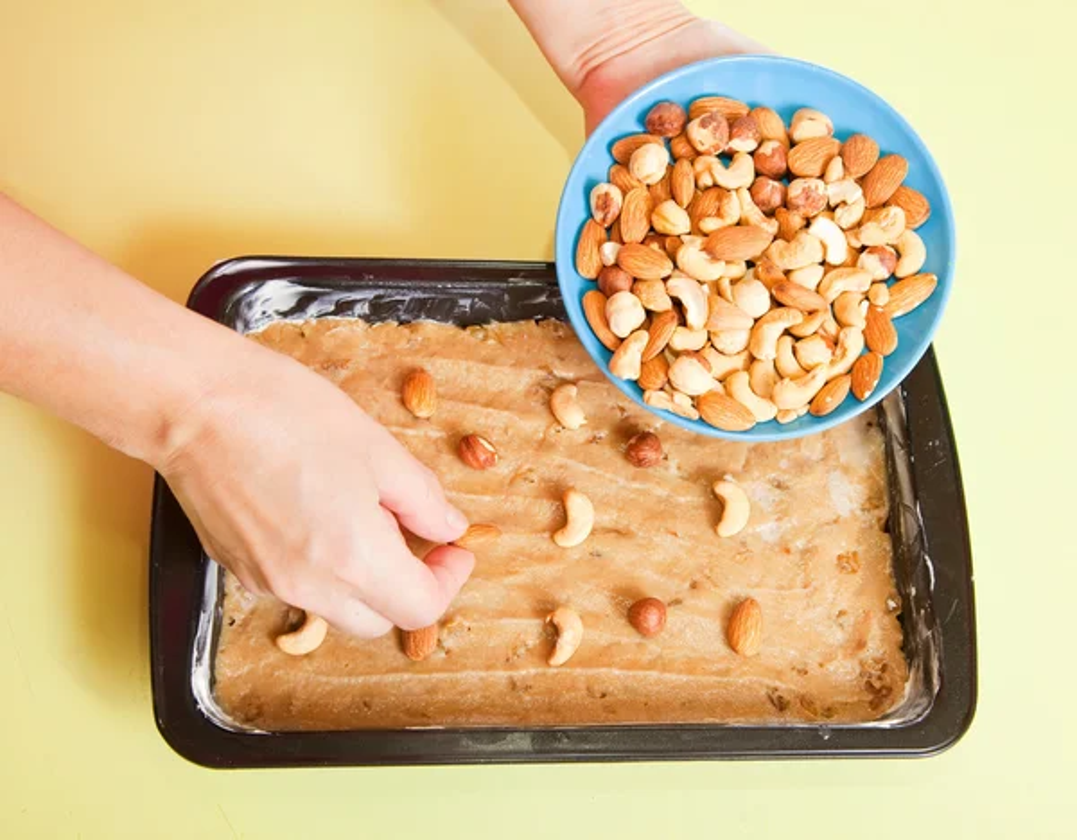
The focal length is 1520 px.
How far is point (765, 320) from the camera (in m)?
0.598
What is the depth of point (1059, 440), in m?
0.695
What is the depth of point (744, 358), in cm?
60.6
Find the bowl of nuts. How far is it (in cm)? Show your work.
Position in the image: (756, 246)
Opposite edges: (559, 225), (950, 271)
Size in pixels = √((950 − 559)² + (271 − 225)²) = 394 px
Physical size ≈ 15.6 cm
Depth = focal length × physical size / size in pixels = 1520 × 15.6 / 394 = 60.2 cm
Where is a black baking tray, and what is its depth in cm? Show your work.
Position in the image: (523, 300)
Opposite edges: (157, 494), (968, 616)
Size in pixels = √((968 − 157)² + (616 − 494)²) = 820 px
Physical size ≈ 32.5 cm
Depth = focal length × physical size / size in pixels = 1520 × 32.5 / 820 = 60.2 cm
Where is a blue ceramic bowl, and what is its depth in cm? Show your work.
Position in the image: (785, 99)
Opposite edges: (587, 142), (950, 264)
Size in pixels = √((950 − 587)² + (264 − 142)²) = 383 px
Physical size ≈ 15.3 cm
Depth = focal length × physical size / size in pixels = 1520 × 15.3 / 383 = 60.7 cm
